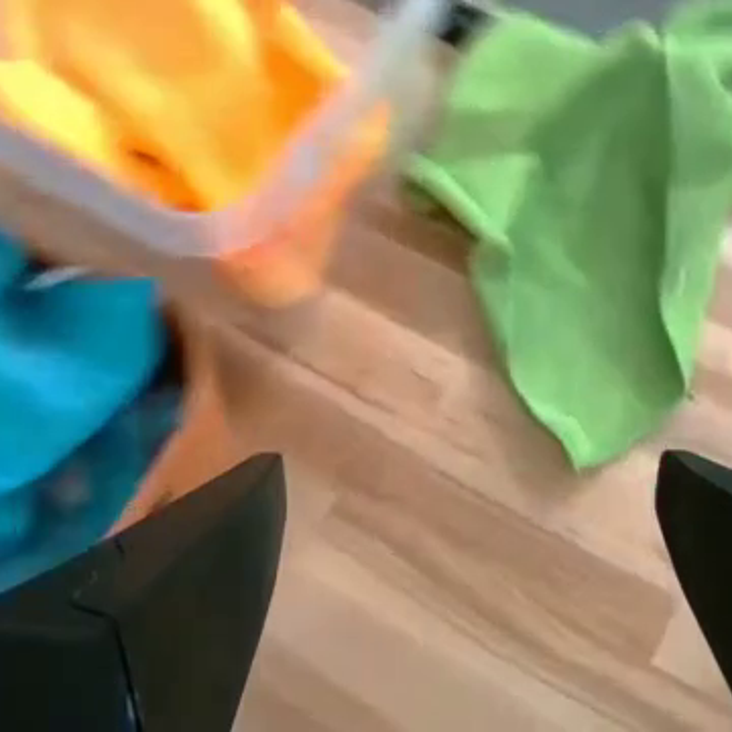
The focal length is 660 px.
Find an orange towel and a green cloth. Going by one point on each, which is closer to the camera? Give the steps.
Orange towel: pixel (169, 88), depth: about 27.5 cm
Green cloth: pixel (584, 163), depth: about 37.1 cm
Compare the depths: 27.5 < 37.1
Answer: orange towel
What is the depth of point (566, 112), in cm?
37.0
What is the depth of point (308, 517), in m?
0.337
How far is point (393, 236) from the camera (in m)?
0.392
